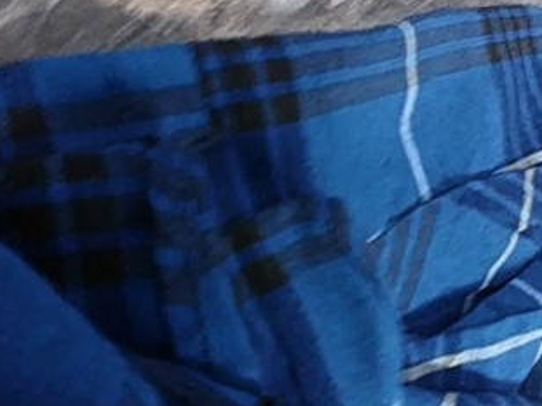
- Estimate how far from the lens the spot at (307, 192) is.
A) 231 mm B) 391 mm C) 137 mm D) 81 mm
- C) 137 mm
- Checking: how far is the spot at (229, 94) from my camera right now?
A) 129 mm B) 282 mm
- A) 129 mm
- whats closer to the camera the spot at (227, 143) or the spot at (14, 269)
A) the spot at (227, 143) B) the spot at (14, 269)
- B) the spot at (14, 269)
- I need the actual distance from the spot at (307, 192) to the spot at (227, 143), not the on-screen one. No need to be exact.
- 23 mm.
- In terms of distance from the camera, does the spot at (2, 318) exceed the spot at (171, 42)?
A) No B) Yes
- A) No
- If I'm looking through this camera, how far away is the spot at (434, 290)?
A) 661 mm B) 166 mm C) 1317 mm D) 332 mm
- B) 166 mm
